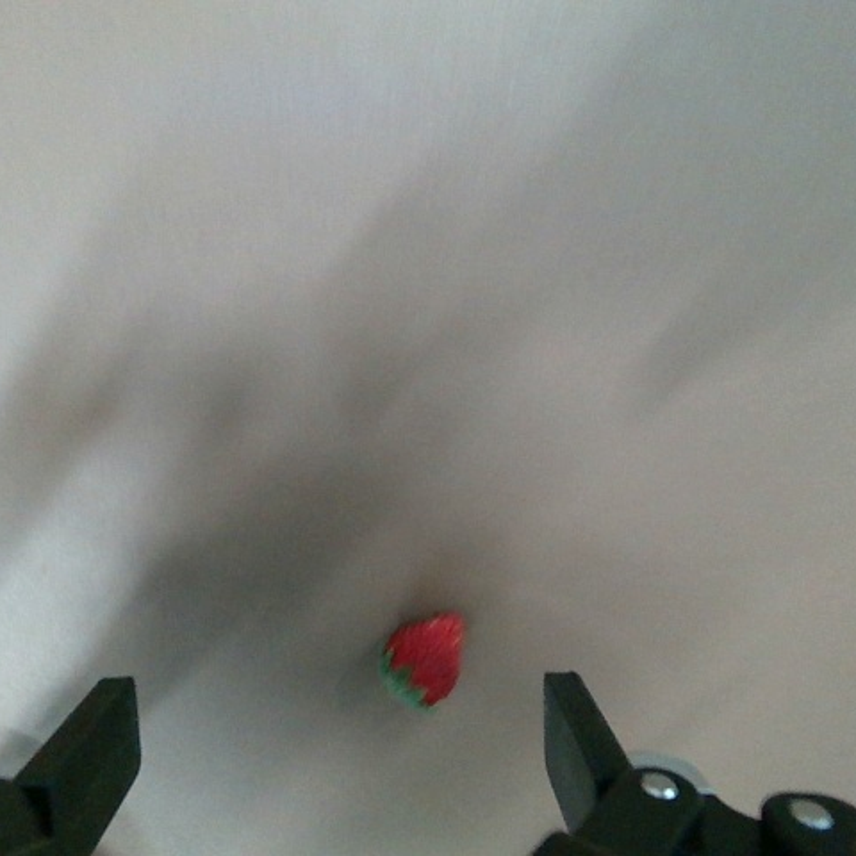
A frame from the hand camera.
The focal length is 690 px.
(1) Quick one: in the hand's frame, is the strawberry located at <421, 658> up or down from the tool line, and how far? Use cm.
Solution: 3.0 down
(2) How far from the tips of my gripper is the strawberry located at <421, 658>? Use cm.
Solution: 8.6
